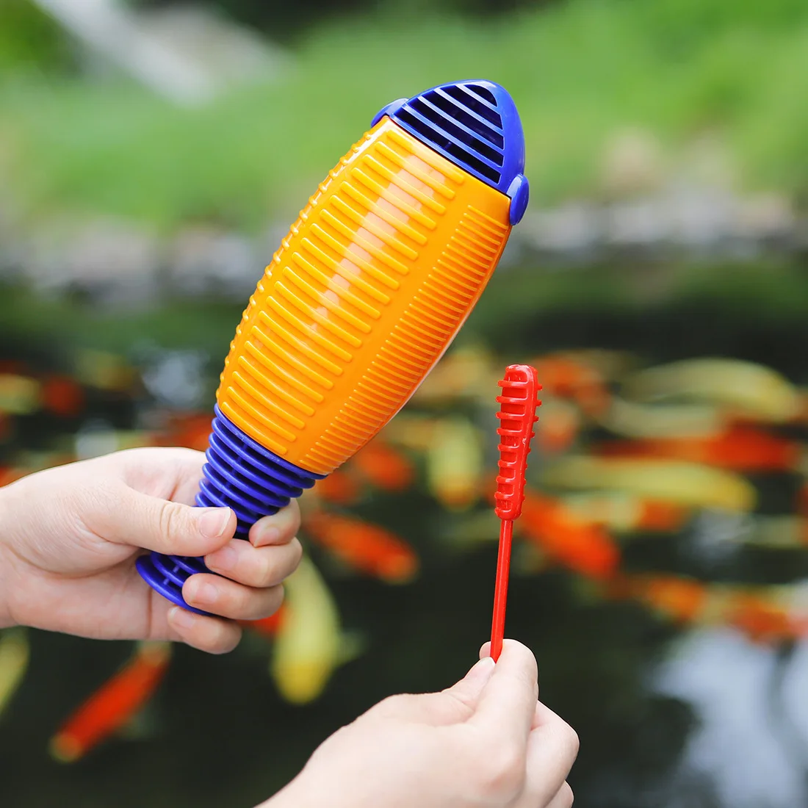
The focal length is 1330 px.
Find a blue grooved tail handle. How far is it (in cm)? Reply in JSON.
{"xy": [233, 490], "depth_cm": 54.3}
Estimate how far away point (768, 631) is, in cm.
78.1
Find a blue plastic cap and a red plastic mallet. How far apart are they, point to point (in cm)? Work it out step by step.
Blue plastic cap: pixel (470, 134), depth ≈ 49.3 cm
Red plastic mallet: pixel (510, 476), depth ≈ 51.2 cm
Offset across the image ≈ 12.9 cm
Depth offset = 51.2 - 49.3 = 1.9 cm
Straight-line distance = √(offset across the image² + depth offset²) = √(12.9² + 1.9²) = 13.0 cm
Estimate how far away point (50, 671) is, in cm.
76.5
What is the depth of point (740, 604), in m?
0.81
